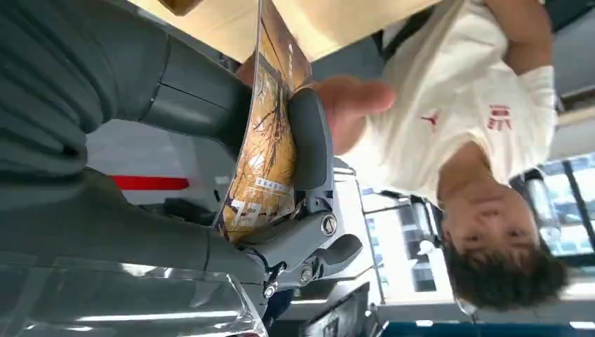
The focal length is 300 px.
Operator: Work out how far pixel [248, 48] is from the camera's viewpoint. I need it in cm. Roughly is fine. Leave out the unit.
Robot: 56
